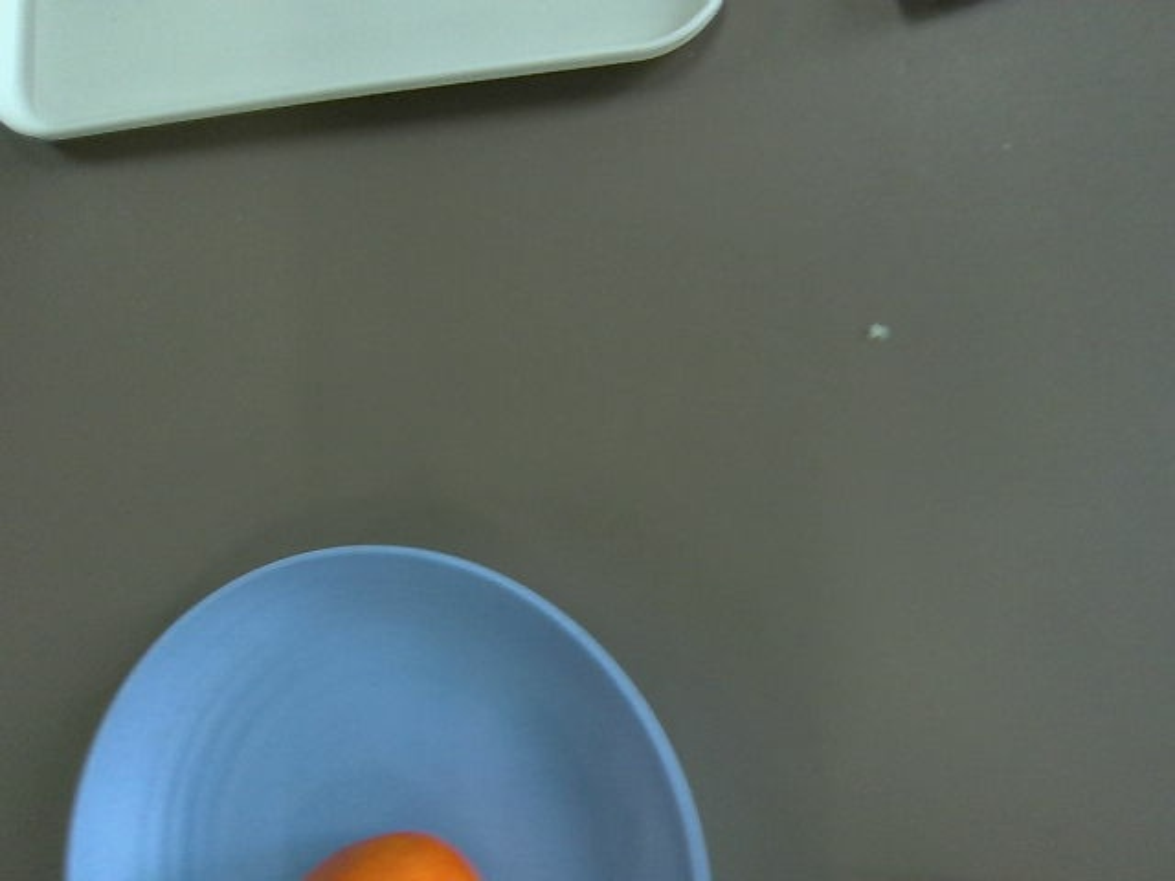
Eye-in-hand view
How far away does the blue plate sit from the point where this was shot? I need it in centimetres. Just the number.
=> 30.6
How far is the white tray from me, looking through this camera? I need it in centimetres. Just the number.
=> 35.1
